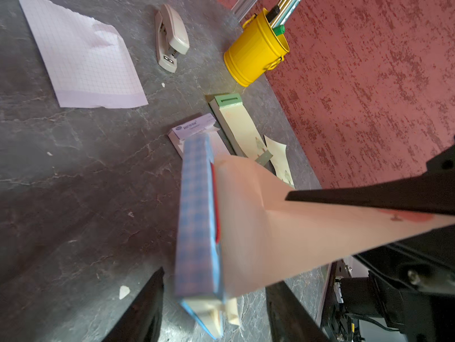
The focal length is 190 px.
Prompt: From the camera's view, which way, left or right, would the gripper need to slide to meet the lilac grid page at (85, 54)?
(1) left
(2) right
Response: 1

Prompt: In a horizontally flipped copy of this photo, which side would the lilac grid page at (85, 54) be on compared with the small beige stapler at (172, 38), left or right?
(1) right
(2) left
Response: 1

